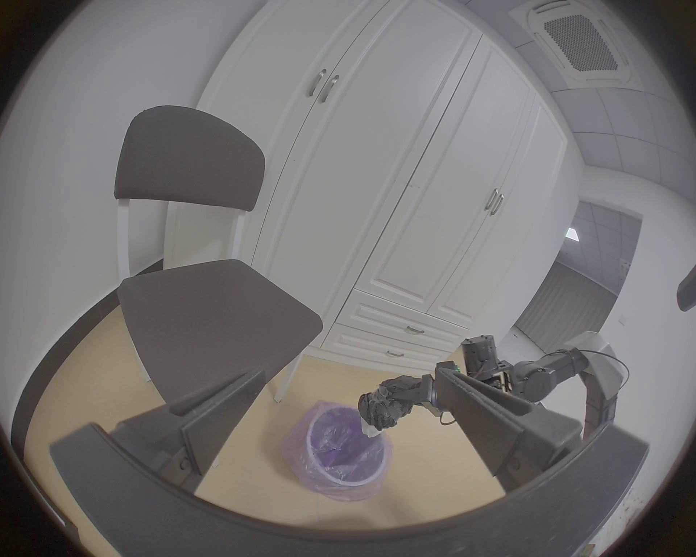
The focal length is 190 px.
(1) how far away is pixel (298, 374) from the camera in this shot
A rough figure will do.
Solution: 79 centimetres
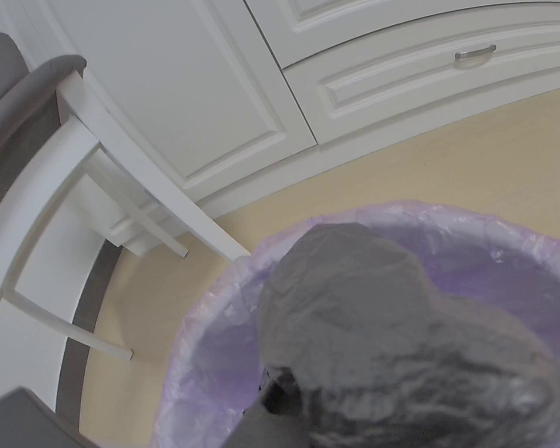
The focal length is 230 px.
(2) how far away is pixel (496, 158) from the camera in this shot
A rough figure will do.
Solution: 31 centimetres
